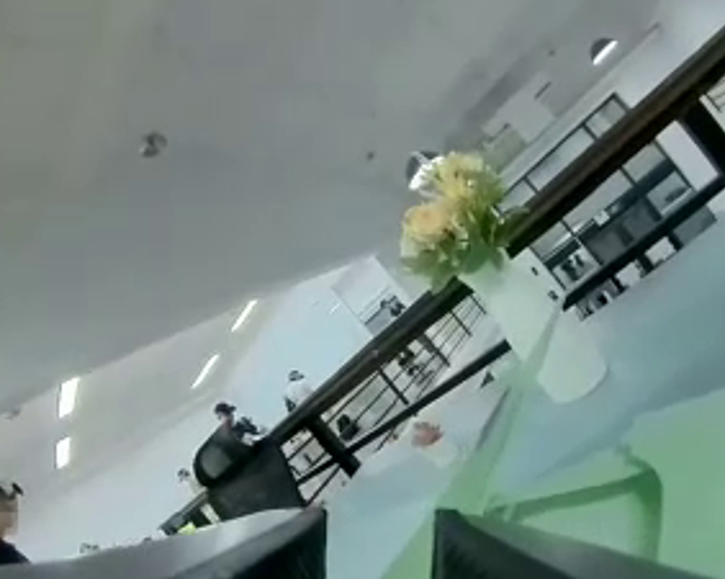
point <561, 96> depth value: 5.4 m.
point <124, 119> z-depth: 2.6 m.
d(point <502, 9>, point <124, 119>): 4.4 m.
point <73, 212> depth: 2.6 m.
depth of point <649, 284>: 0.6 m.
point <212, 276> distance to camera: 3.4 m.
point <502, 9> depth from viewpoint: 4.2 m.
